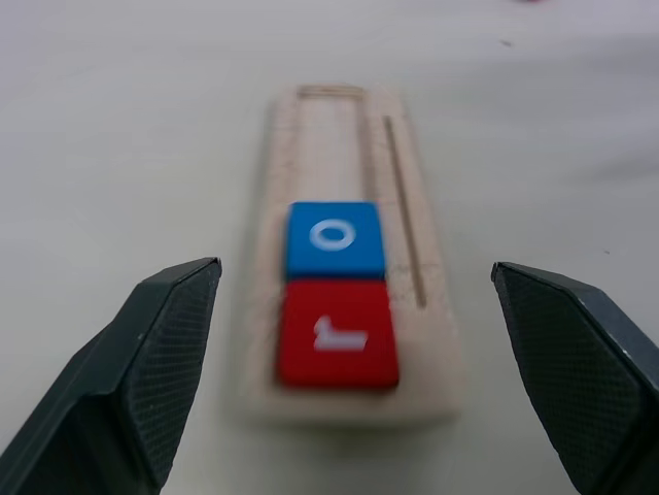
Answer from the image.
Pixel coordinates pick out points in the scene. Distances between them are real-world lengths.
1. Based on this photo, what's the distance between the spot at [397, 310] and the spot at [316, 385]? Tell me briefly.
Best guess: 3.9 cm.
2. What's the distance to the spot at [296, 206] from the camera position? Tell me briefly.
14.9 cm from the camera.
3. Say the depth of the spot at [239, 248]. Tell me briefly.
Close to 16.2 cm.
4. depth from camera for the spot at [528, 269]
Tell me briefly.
Maybe 9.4 cm.
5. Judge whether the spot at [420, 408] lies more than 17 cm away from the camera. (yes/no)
no
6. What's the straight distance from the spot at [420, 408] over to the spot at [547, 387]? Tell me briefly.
I get 4.3 cm.
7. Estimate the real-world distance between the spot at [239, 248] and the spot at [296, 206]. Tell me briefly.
Around 3.1 cm.
